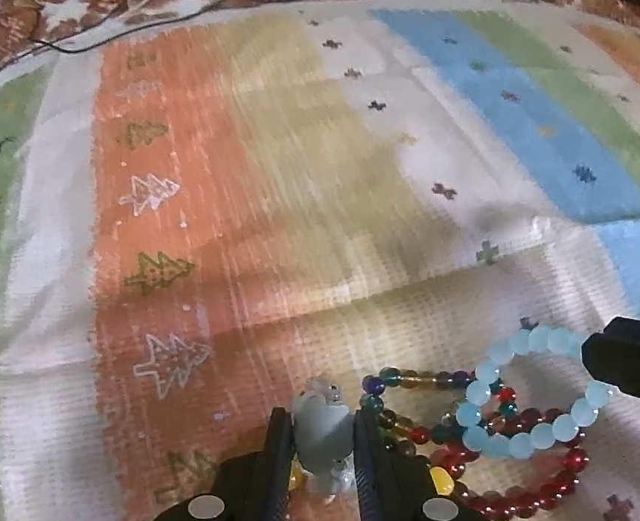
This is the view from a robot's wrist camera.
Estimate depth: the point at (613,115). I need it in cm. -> 40.7
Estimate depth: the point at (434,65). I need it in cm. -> 42.3
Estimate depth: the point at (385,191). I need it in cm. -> 30.1
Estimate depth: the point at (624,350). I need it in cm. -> 12.8
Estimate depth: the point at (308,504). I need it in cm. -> 18.2
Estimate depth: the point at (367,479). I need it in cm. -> 8.5
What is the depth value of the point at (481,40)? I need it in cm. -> 48.0
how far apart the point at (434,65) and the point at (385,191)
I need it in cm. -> 20.7
